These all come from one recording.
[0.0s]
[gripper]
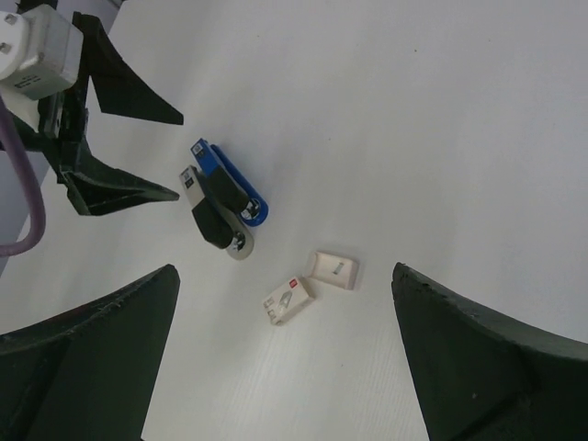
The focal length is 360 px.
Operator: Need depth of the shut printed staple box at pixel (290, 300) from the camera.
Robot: Around 15.1 in
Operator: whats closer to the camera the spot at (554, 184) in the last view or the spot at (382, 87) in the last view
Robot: The spot at (554, 184) in the last view
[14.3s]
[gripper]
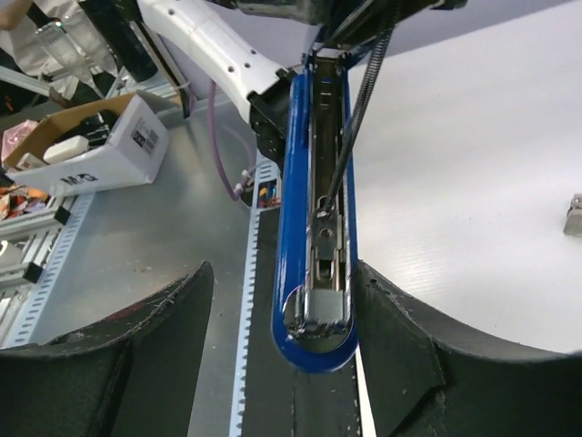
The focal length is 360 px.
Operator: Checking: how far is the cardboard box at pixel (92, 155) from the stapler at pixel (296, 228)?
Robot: Around 20.9 in
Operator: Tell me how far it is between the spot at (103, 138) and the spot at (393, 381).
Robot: Around 27.4 in
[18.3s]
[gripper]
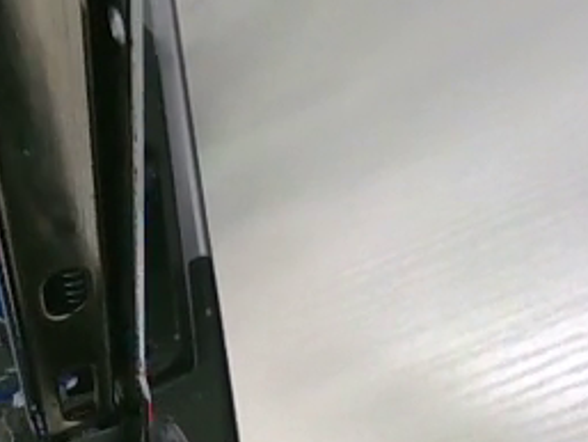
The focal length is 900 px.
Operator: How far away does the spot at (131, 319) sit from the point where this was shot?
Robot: Around 4.4 in
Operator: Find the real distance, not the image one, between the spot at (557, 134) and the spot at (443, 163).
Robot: Around 1.4 in
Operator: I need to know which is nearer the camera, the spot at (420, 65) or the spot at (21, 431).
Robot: The spot at (21, 431)
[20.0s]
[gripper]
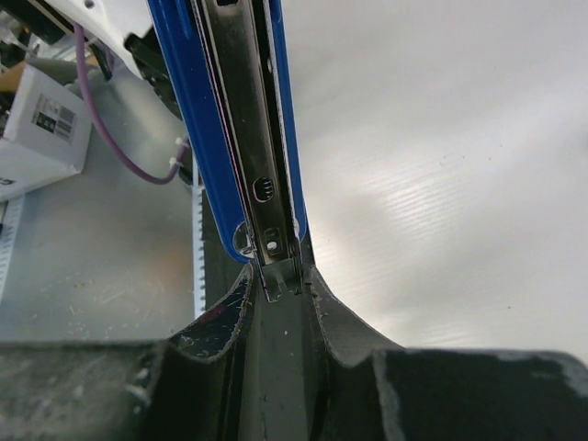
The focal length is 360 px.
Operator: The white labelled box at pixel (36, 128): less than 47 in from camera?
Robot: Yes
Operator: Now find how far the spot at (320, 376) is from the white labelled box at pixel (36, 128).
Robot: Around 22.1 in
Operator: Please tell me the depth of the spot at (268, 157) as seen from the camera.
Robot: Around 3.7 in
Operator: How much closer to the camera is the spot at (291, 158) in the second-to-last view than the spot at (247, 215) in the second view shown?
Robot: 6.2 in
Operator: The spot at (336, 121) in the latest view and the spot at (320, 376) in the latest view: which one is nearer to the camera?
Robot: The spot at (320, 376) in the latest view
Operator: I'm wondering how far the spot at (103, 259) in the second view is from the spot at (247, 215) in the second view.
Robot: Around 9.8 in
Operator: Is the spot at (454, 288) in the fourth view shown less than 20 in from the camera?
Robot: Yes
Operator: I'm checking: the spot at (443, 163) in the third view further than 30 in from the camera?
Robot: No
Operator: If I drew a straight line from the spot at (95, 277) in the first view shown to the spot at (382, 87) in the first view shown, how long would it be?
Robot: Around 19.6 in
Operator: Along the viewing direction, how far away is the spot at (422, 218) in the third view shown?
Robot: Around 12.3 in
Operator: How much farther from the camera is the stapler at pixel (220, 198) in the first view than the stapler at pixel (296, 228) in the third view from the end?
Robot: 10.6 in
